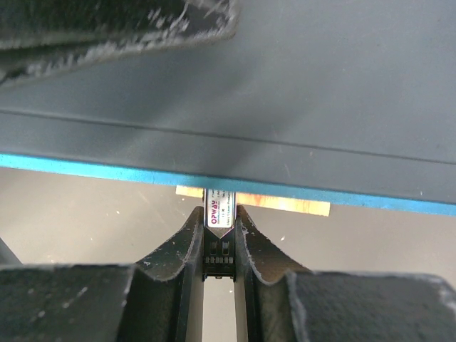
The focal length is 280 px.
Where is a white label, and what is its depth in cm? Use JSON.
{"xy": [219, 201], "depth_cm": 11.7}
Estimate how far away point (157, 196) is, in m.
0.398
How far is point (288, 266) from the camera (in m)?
0.078
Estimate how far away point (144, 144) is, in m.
0.104
